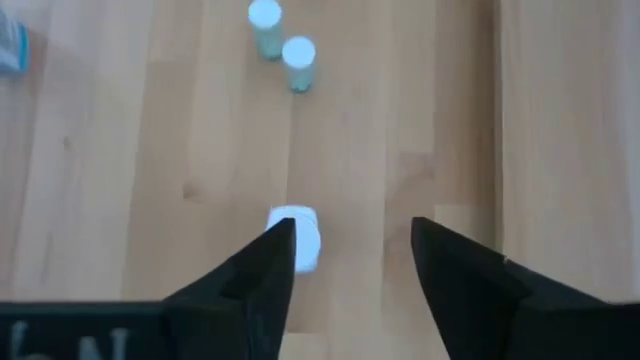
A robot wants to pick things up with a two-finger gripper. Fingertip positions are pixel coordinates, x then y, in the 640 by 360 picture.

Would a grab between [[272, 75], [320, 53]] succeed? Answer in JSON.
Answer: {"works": true}

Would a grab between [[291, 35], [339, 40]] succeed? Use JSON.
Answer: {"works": false, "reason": "slips"}

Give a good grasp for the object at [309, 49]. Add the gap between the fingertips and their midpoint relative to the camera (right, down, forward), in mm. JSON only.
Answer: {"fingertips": [[271, 69], [325, 68]], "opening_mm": 47, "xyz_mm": [-19, -96, 283]}

